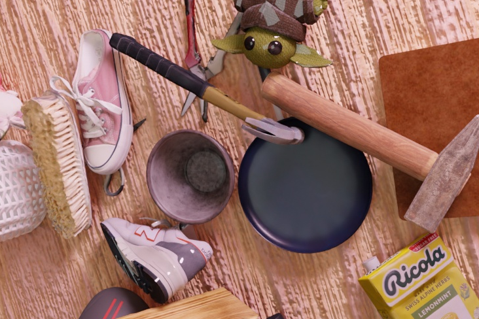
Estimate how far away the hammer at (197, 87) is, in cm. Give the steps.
Edge pixels: (109, 41), (297, 143)
Real size across the line of sight ≈ 31.3 cm
Size in pixels = √((297 − 109)² + (143 − 41)²) = 214 px
Focal length ≈ 600 px
Depth = focal length × real size / size in pixels = 600 × 31.3 / 214 = 87.8 cm
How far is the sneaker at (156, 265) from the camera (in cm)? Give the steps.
Edge pixels: (109, 218), (180, 288)
Real size across the line of sight ≈ 16.1 cm
Size in pixels = √((180 − 109)² + (288 − 218)²) = 100 px
Depth = focal length × real size / size in pixels = 600 × 16.1 / 100 = 96.6 cm
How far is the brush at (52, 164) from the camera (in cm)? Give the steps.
Edge pixels: (42, 95), (78, 233)
Real size across the line of sight ≈ 23.7 cm
Size in pixels = √((78 − 42)² + (233 − 95)²) = 143 px
Depth = focal length × real size / size in pixels = 600 × 23.7 / 143 = 99.4 cm
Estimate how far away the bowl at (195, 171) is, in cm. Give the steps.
Edge pixels: (190, 129), (190, 224)
Real size across the line of sight ≈ 14.7 cm
Size in pixels = 224 − 129 = 95 px
Depth = focal length × real size / size in pixels = 600 × 14.7 / 95 = 92.8 cm
